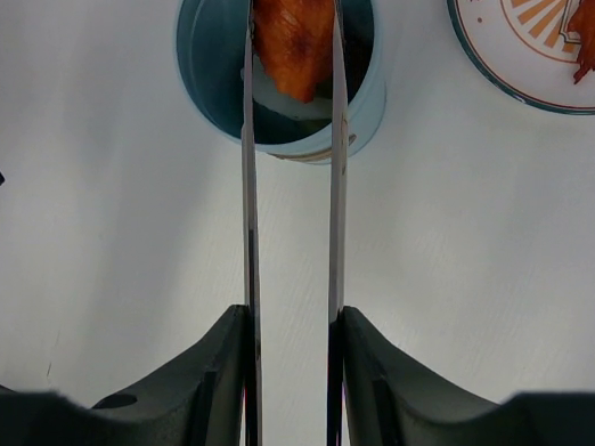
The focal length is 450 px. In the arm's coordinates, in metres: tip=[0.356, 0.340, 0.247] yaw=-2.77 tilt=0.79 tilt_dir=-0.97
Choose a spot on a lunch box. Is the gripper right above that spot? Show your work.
Lunch box: at (202, 50)
Spot straight below the gripper: (358, 251)
Offset right in the image ≈ -0.076 m
Offset up in the image ≈ 0.124 m
Image right, in the arm's axes = (cos(yaw), sin(yaw)) = (cos(-2.77), sin(-2.77)) = (-0.932, -0.363)
Image up, in the arm's axes = (-sin(yaw), cos(yaw)) = (0.363, -0.932)
Move = offset right * image right + offset up * image up = -0.076 * (-0.932, -0.363) + 0.124 * (0.363, -0.932) = (0.116, -0.088) m
Goal = tip + move = (0.356, 0.340) + (0.116, -0.088) = (0.472, 0.252) m
Distance to move = sqrt(0.116^2 + (-0.088)^2) = 0.146 m
Lined up (within 0.02 m)? 0.146 >= 0.02, so no
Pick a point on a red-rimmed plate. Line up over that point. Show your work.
Red-rimmed plate: at (500, 75)
Spot straight below the gripper: (358, 251)
Offset right in the image ≈ 0.104 m
Offset up in the image ≈ 0.131 m
Image right, in the arm's axes = (cos(yaw), sin(yaw)) = (cos(-2.77), sin(-2.77)) = (-0.932, -0.363)
Image up, in the arm's axes = (-sin(yaw), cos(yaw)) = (0.363, -0.932)
Move = offset right * image right + offset up * image up = 0.104 * (-0.932, -0.363) + 0.131 * (0.363, -0.932) = (-0.049, -0.160) m
Goal = tip + move = (0.356, 0.340) + (-0.049, -0.160) = (0.307, 0.180) m
Distance to move = sqrt((-0.049)^2 + (-0.160)^2) = 0.167 m
Lined up before moving (within 0.02 m)? 0.167 >= 0.02, so no
